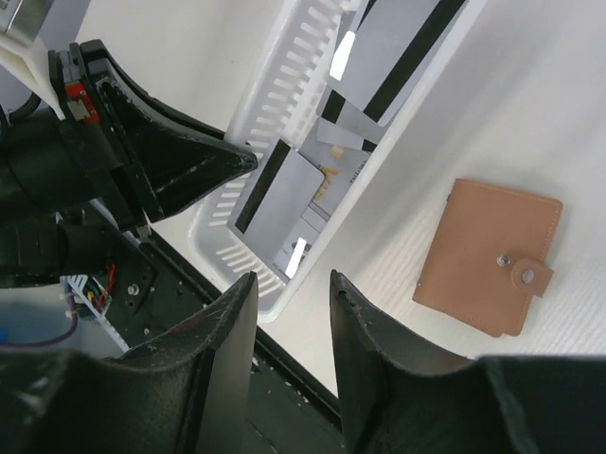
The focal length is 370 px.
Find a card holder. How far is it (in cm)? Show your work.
Pixel: (485, 270)
Endpoints: (468, 324), (516, 191)
Apparent size = sqrt((516 - 468)^2 + (324 - 191)^2) = 141 px
Actual size: about 10.6 cm
Depth = focal length * actual size / apparent size = 370 * 10.6 / 141 = 27.8 cm
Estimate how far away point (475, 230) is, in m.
0.28
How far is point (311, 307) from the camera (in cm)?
35.7
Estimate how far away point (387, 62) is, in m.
0.23
